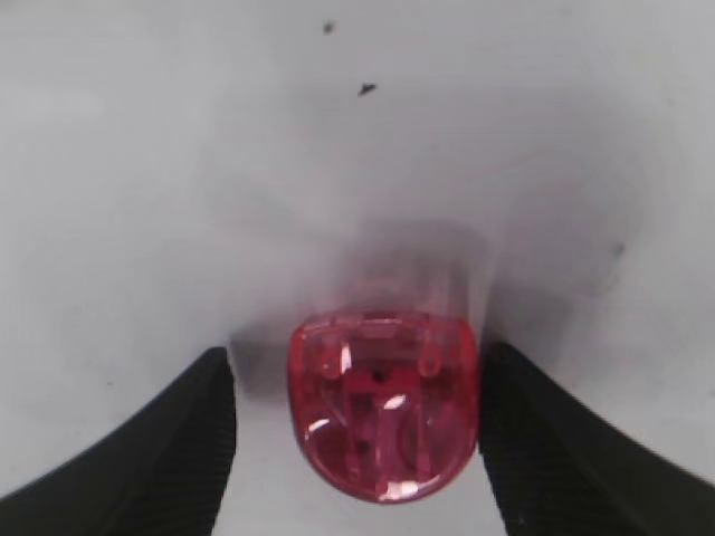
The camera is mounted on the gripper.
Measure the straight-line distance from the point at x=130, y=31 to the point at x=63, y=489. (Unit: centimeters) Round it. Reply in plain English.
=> The distance separating the point at x=130, y=31 and the point at x=63, y=489 is roughly 7 cm.
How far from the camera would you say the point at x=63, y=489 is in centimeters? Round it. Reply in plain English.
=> The image puts the point at x=63, y=489 at a depth of 7 cm.
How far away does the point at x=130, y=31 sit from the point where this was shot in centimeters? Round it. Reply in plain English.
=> The distance between the lens and the point at x=130, y=31 is 9 cm.
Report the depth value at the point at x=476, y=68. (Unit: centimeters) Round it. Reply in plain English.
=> From the lens, the point at x=476, y=68 is about 9 cm away.
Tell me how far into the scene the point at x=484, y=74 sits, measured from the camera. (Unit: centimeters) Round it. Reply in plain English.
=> The distance from the camera to the point at x=484, y=74 comes out to 9 cm.
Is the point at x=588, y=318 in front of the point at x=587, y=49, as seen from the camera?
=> No.
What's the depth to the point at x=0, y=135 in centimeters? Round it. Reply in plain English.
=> Looking through the camera, the point at x=0, y=135 is about 10 cm away.
